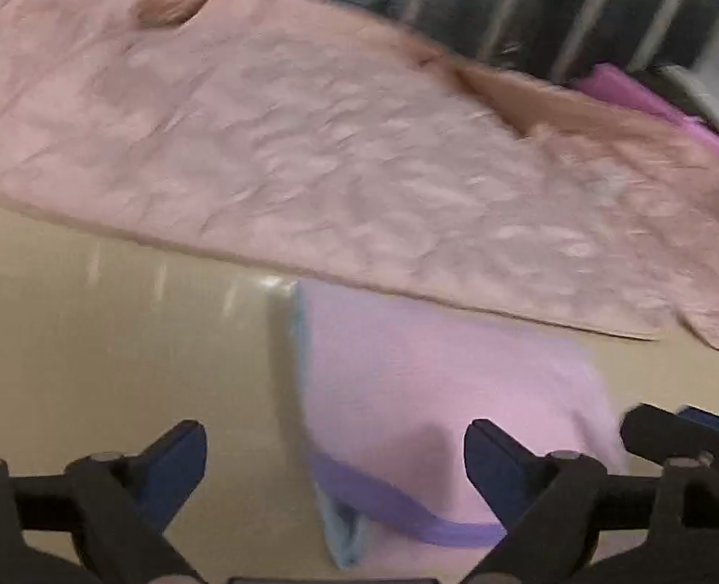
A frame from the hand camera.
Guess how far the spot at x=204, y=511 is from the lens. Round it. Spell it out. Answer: six inches
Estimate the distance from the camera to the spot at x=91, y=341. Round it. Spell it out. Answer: eight inches
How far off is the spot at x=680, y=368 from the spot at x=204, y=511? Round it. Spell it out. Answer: fourteen inches
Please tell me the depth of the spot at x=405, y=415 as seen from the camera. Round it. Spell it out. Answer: seven inches
